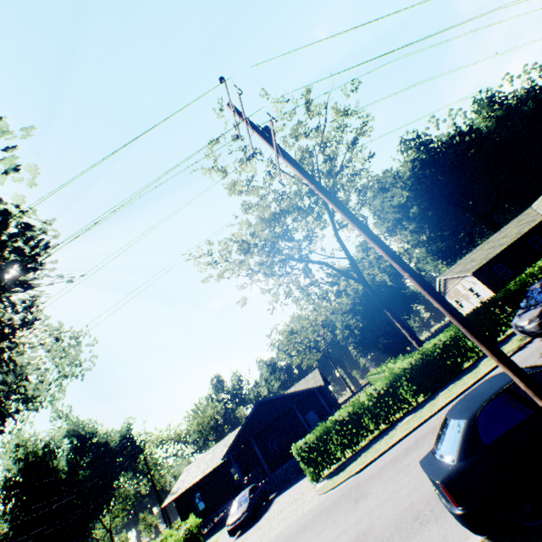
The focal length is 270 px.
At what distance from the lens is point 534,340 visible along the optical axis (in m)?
12.4

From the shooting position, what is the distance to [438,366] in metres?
16.4

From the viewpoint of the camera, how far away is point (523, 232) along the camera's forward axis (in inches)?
1147

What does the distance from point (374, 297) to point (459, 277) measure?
17.6 m

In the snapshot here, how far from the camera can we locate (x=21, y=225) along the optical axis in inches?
400

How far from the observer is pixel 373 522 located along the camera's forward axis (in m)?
7.65

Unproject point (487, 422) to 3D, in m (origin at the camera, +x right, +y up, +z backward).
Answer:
(3.89, -2.71, -4.87)

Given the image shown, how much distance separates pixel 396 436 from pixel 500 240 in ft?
99.1

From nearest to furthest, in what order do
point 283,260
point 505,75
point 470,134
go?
1. point 283,260
2. point 470,134
3. point 505,75

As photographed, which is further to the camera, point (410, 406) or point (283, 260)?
point (283, 260)

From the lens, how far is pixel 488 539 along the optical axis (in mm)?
4512

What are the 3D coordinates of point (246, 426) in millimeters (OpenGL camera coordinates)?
(-2380, -14802, -25812)

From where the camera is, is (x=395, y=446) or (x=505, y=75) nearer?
(x=395, y=446)

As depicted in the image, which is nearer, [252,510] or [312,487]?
[312,487]

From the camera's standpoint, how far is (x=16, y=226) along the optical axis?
10.1 m

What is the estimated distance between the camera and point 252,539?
14.2 m

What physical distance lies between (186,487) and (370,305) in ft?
140

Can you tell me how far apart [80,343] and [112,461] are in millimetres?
77262

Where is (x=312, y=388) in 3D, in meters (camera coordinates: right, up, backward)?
(3.87, -10.83, -25.03)

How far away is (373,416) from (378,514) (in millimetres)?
9439

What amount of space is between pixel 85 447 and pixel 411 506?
83511 millimetres

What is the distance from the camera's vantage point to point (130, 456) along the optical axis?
7525 centimetres

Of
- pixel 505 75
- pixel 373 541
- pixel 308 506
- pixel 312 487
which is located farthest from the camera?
pixel 505 75
